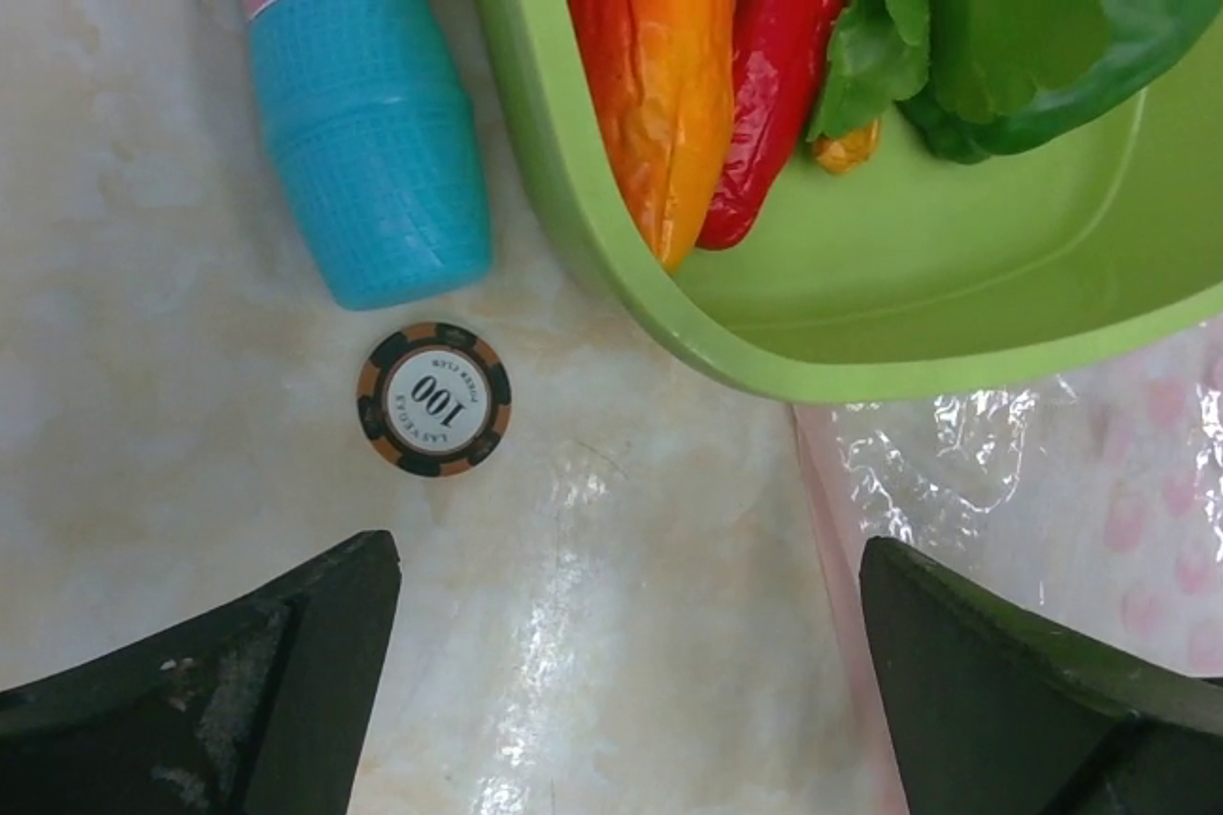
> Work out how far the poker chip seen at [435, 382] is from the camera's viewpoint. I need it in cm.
around 21.0cm
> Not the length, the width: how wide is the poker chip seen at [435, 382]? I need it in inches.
around 1.5in
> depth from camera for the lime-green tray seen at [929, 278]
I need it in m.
around 0.277m
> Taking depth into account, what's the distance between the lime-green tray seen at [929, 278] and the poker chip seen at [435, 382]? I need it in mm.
around 171mm
